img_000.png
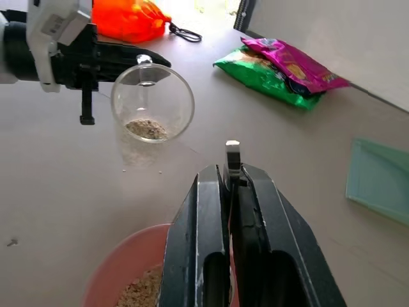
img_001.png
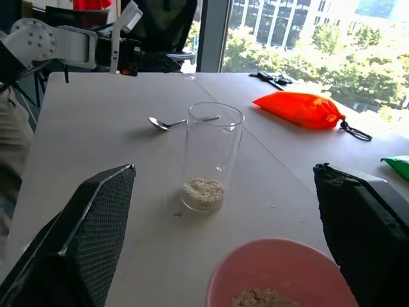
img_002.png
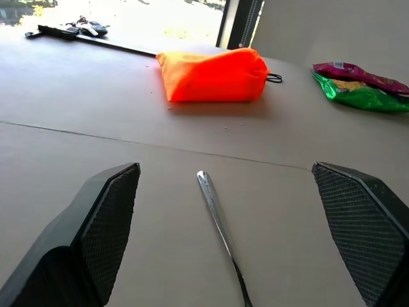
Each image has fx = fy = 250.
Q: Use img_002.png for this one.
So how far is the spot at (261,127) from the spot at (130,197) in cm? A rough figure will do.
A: 29
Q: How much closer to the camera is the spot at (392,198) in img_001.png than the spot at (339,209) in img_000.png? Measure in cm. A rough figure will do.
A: 29
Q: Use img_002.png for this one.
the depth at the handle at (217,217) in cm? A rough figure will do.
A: 22
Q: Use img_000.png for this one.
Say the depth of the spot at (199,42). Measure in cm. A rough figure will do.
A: 57
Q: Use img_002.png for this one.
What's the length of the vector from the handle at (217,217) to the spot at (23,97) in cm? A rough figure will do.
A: 27
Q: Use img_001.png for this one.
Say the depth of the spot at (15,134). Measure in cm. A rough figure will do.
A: 84
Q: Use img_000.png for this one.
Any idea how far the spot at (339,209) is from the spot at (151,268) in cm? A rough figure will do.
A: 27
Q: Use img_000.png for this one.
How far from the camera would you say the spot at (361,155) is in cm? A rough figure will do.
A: 44
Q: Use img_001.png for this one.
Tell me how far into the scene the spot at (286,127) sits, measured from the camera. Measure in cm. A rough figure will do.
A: 57
